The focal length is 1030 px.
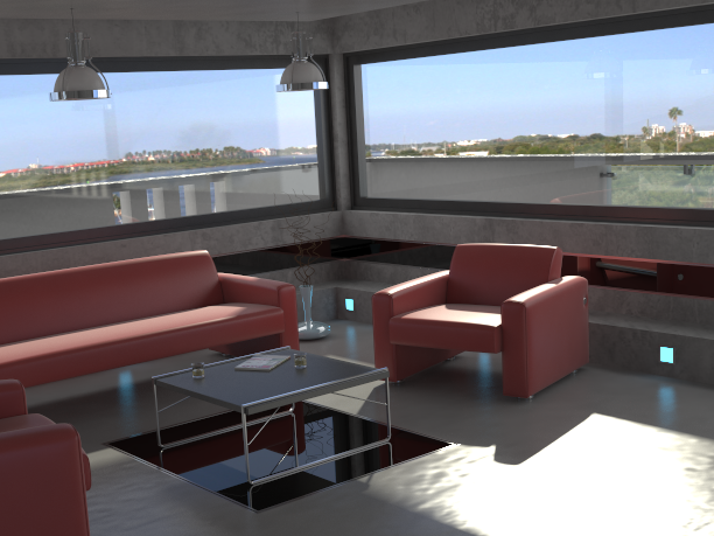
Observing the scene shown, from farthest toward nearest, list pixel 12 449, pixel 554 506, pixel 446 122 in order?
pixel 446 122 → pixel 554 506 → pixel 12 449

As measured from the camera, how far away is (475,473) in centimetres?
541

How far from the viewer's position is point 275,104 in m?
9.68

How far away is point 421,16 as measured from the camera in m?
8.97

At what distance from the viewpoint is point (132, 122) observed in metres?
8.71

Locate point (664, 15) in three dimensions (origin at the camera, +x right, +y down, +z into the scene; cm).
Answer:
(214, -175, 739)

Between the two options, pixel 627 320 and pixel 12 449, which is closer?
pixel 12 449

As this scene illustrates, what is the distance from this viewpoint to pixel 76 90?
21.0 ft

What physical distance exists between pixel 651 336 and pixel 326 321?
11.0 ft

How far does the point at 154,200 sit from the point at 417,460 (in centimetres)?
420

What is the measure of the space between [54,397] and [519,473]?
362 centimetres

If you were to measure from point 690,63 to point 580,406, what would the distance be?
2.60 metres

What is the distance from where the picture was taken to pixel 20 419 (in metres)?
4.94

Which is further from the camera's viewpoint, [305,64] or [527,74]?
[527,74]

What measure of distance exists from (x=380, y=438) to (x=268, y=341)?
197 cm

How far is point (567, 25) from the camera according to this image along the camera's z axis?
7991 millimetres

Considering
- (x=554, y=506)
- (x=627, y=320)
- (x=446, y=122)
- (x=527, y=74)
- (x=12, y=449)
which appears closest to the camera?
(x=12, y=449)

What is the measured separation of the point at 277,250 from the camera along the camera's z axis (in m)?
9.63

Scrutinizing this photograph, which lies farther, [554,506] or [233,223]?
[233,223]

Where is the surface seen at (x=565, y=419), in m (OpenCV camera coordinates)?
(1.25, 0.91, 6.26)

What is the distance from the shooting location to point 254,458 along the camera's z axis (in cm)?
581

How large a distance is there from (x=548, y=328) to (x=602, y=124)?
197 centimetres

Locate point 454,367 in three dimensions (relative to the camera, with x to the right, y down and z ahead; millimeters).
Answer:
(718, 735, 7674)
